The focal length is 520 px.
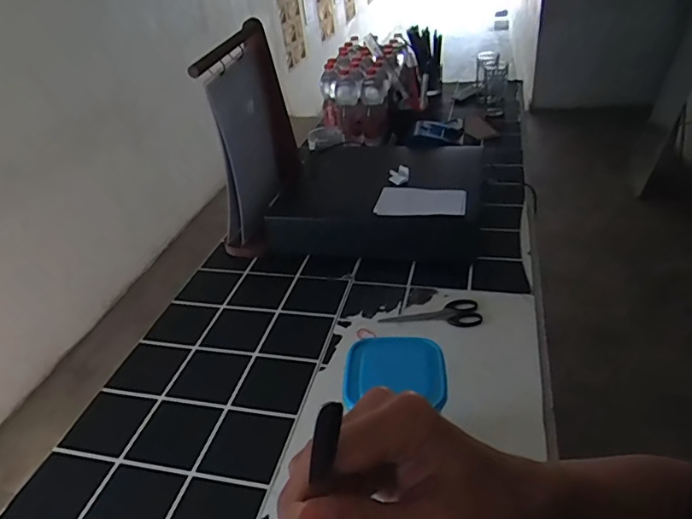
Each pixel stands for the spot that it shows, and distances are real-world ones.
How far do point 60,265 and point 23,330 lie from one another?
1.010 feet

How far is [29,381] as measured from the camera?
2.047 metres

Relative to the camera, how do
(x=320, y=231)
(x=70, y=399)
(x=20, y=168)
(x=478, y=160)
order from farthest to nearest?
(x=20, y=168)
(x=70, y=399)
(x=478, y=160)
(x=320, y=231)

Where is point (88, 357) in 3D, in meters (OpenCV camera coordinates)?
(-1.077, 0.409, 2.162)

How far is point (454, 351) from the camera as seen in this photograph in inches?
29.48

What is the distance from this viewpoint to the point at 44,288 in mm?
2160

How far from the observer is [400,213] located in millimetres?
894

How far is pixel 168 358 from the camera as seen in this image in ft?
2.529

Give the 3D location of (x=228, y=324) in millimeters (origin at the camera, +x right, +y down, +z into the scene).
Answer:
(-186, 103, 818)

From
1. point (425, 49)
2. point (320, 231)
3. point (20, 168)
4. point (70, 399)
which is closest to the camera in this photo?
point (320, 231)

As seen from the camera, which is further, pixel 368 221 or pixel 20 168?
pixel 20 168

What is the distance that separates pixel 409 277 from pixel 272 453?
1.250ft

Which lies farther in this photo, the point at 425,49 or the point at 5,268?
the point at 5,268

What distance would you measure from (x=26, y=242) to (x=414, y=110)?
173.3 centimetres

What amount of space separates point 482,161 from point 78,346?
1932 millimetres

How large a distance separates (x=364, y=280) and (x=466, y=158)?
14.99 inches

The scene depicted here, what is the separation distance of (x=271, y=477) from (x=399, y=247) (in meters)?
0.452

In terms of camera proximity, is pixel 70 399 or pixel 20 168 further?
pixel 20 168

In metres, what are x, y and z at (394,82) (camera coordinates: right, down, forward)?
(0.117, -0.431, 1.257)

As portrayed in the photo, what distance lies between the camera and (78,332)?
2.255m

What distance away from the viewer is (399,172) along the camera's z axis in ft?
3.178

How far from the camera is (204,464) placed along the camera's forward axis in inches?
24.26

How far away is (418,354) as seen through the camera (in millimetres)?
527
